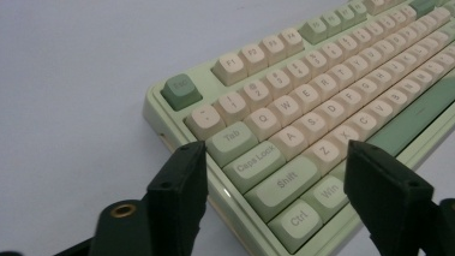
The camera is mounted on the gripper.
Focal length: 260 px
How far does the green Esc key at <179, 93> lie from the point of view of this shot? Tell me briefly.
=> 6.1 inches.
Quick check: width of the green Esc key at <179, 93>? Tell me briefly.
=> Probably around 0.7 inches.
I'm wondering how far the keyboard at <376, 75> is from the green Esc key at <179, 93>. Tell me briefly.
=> Around 5.6 inches.
